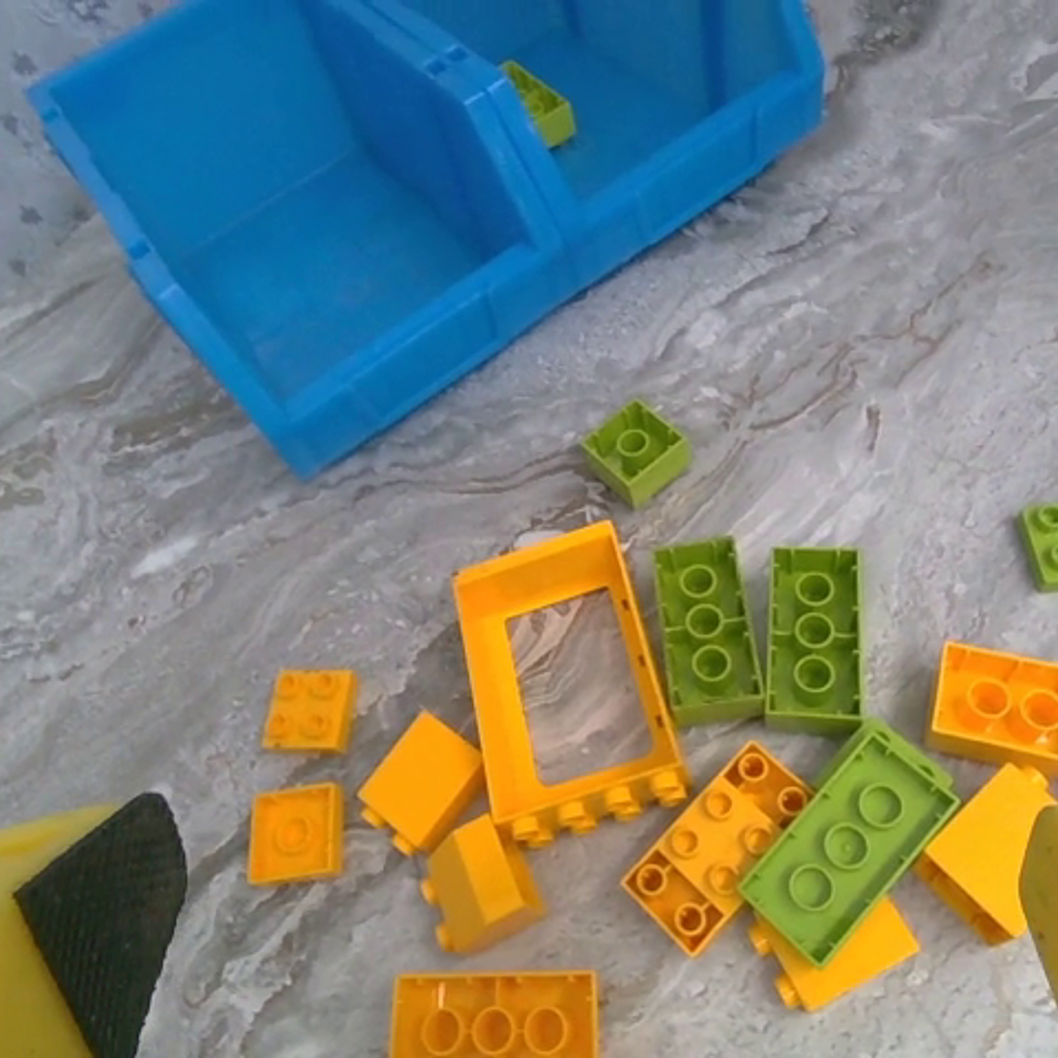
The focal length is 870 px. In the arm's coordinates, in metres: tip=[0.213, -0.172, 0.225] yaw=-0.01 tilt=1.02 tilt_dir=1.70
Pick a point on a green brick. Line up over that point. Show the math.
Green brick: pixel (884, 799)
Spot straight below the gripper: (740, 993)
Offset right in the image: about 0.050 m
Offset up in the image: about 0.051 m
Image right, in the arm's axes = (cos(yaw), sin(yaw)) = (cos(-0.01), sin(-0.01)) = (1.000, -0.010)
Image up, in the arm's axes = (-sin(yaw), cos(yaw)) = (0.010, 1.000)
Move = offset right * image right + offset up * image up = 0.050 * (1.000, -0.010) + 0.051 * (0.010, 1.000) = (0.051, 0.050) m
New position = tip + move = (0.213, -0.172) + (0.051, 0.050) = (0.264, -0.122) m
Distance to move = sqrt(0.051^2 + 0.050^2) = 0.071 m
Already lined up (within 0.02 m)? 0.071 >= 0.02, so no
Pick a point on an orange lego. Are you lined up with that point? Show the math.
Orange lego: pixel (1006, 706)
Spot straight below the gripper: (740, 993)
Offset right in the image: about 0.093 m
Offset up in the image: about 0.079 m
Image right, in the arm's axes = (cos(yaw), sin(yaw)) = (cos(-0.01), sin(-0.01)) = (1.000, -0.010)
Image up, in the arm's axes = (-sin(yaw), cos(yaw)) = (0.010, 1.000)
Move = offset right * image right + offset up * image up = 0.093 * (1.000, -0.010) + 0.079 * (0.010, 1.000) = (0.094, 0.078) m
New position = tip + move = (0.213, -0.172) + (0.094, 0.078) = (0.307, -0.094) m
Distance to move = sqrt(0.094^2 + 0.078^2) = 0.122 m
Lined up (within 0.02 m)? 0.122 >= 0.02, so no
